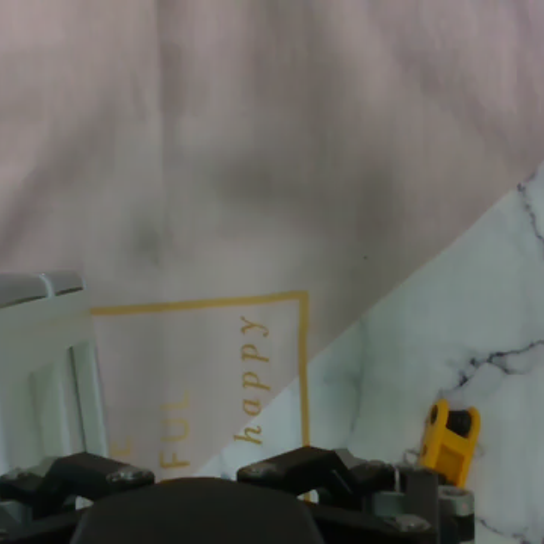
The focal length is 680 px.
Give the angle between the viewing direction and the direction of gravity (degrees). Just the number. 7
